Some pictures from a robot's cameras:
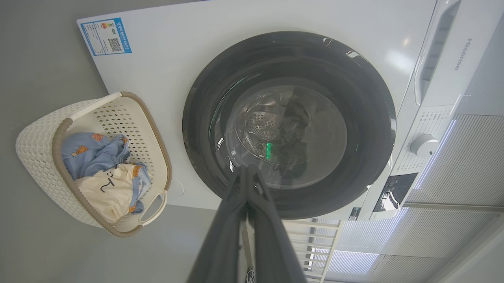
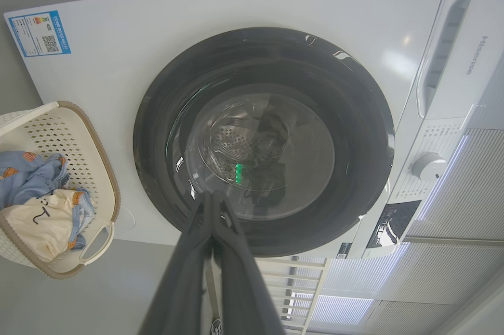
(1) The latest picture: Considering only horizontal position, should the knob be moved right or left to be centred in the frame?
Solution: left
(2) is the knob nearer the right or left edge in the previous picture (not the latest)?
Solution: right
